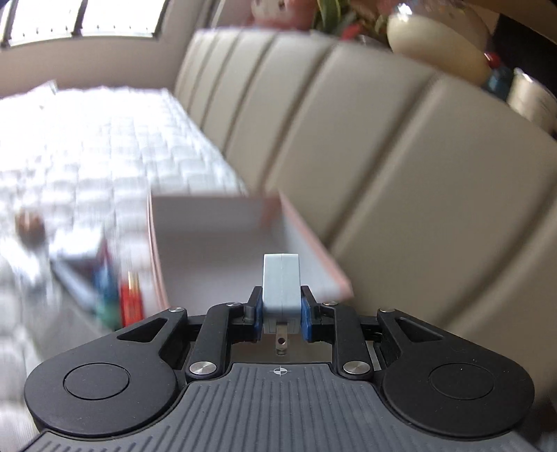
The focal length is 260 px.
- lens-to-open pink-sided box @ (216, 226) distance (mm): 391
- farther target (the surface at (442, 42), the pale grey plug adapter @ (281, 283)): surface at (442, 42)
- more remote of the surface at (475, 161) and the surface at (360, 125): surface at (360, 125)
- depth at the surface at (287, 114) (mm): 432
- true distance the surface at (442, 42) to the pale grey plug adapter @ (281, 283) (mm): 464
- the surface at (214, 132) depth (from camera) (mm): 662
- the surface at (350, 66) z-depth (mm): 324
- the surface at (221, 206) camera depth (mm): 376
